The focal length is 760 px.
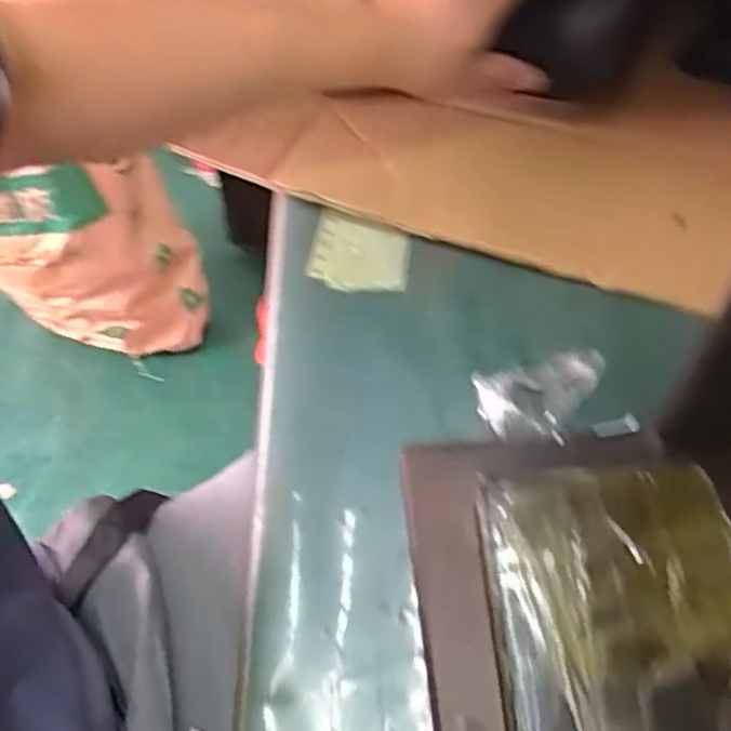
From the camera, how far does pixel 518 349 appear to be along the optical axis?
46.1cm

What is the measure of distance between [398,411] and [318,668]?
0.146m

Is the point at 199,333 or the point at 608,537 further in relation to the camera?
the point at 199,333

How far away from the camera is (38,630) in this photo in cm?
36.3

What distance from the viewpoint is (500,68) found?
56.0 centimetres

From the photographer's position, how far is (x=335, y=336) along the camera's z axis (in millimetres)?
470

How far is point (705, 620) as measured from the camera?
339 mm

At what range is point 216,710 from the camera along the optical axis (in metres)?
0.455

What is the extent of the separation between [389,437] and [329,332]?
8.4 centimetres

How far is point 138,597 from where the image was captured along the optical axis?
0.469 metres

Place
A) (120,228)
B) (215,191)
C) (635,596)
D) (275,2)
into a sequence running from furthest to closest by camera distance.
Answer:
1. (215,191)
2. (120,228)
3. (275,2)
4. (635,596)

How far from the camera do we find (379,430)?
42.9cm

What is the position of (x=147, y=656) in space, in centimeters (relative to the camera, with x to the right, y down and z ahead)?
(-12.9, 17.3, 45.2)

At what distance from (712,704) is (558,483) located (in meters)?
0.114

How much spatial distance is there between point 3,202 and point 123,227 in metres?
0.175

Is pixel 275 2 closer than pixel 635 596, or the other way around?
pixel 635 596

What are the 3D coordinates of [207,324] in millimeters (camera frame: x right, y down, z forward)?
(-294, -75, 1415)

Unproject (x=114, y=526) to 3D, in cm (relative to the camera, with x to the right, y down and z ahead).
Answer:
(-16.5, 10.5, 50.0)

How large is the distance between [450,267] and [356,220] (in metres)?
0.075

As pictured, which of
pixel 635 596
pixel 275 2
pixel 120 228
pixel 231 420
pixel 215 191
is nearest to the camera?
pixel 635 596

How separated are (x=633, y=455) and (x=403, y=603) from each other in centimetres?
14.5

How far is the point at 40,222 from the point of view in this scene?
1.101 meters

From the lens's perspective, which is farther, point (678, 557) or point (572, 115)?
point (572, 115)
